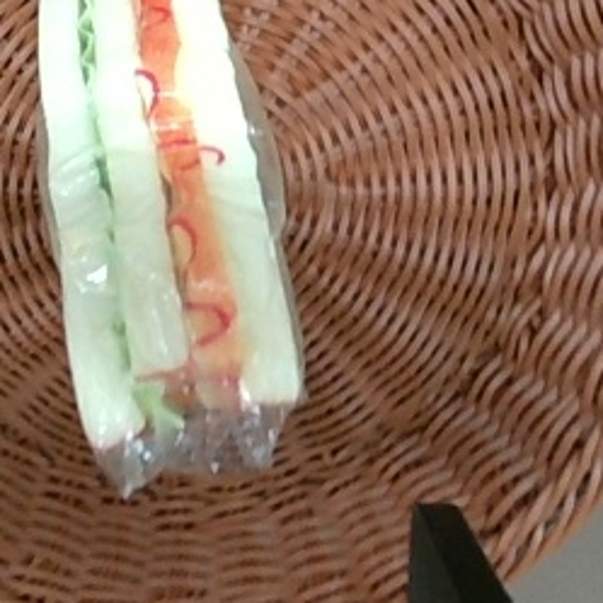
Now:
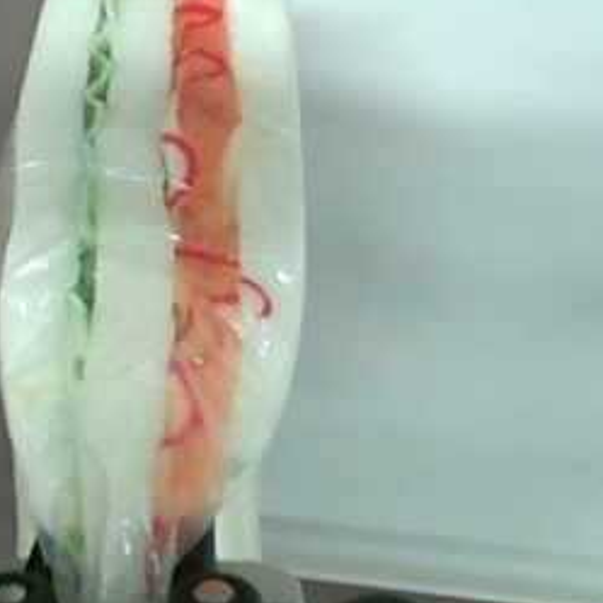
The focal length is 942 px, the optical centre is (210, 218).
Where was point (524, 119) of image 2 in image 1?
out of view
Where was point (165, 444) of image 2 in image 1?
moved
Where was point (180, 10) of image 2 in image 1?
moved
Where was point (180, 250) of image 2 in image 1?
moved
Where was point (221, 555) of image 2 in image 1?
on the gripper
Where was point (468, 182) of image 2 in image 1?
out of view
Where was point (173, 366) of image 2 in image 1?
moved
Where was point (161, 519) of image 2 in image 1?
moved
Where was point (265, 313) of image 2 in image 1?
moved
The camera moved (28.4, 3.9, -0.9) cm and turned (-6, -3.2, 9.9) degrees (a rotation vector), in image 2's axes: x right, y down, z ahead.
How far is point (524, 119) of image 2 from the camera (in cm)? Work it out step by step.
Same point in image 1: out of view, so can't triangulate
Estimated depth ≈ 31.7 cm
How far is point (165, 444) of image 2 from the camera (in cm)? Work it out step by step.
Same point in image 1: it moved, so can't triangulate
Estimated depth ≈ 13.6 cm
